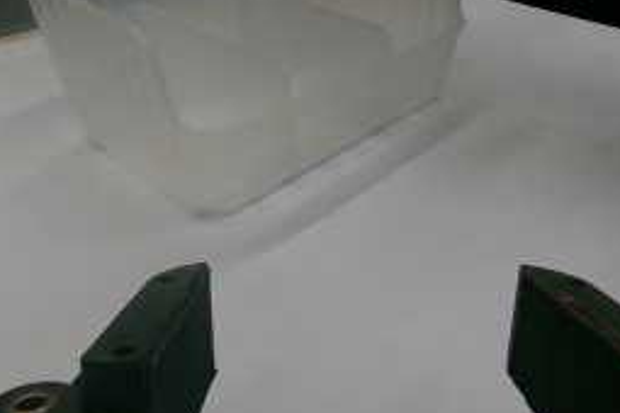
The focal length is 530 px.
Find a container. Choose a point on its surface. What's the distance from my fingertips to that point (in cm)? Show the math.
Where the fingertips would meet: pixel (359, 302), depth: about 11.2 cm
Container: pixel (234, 76), depth: about 26.9 cm
Ahead = object depth - fingertip depth = 26.9 - 11.2 = 15.7 cm
Right of the fingertips: about -4.9 cm
Down from the fingertips: about -10.7 cm
Total distance = sqrt(ahead^2 + right^2 + down^2) = sqrt(15.7^2 + (-4.9)^2 + (-10.7)^2) = 19.6 cm
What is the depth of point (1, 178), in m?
0.279
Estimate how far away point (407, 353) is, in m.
0.206
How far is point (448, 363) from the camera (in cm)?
20.4
